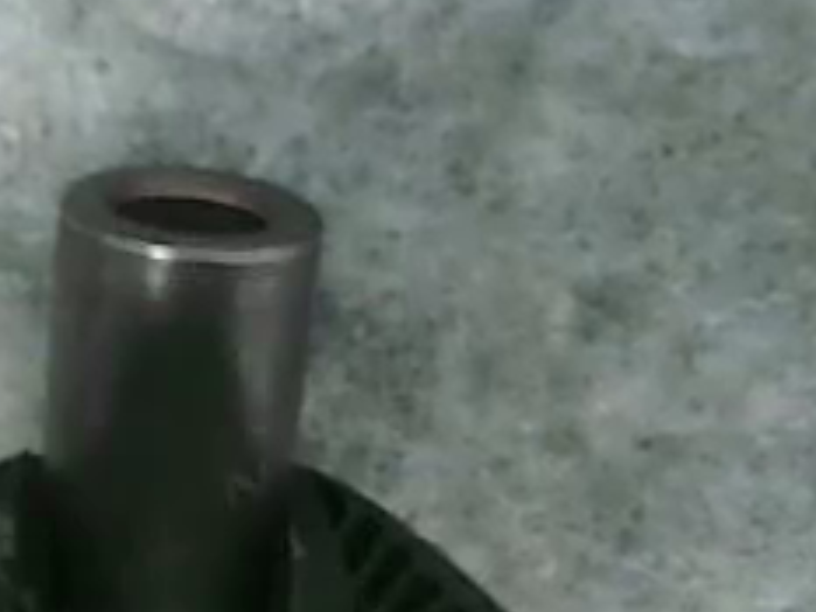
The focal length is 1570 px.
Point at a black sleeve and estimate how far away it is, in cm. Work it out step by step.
Pixel: (187, 414)
Opposite edges: (48, 418), (295, 443)
Size in pixels = √((295 - 48)² + (443 - 418)²) = 248 px
Real size ≈ 1.8 cm
Distance from the camera = focal length · real size / size in pixels = 1570 · 1.8 / 248 = 11.4 cm
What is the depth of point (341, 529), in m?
0.12
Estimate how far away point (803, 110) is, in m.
0.12
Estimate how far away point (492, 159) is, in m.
0.12
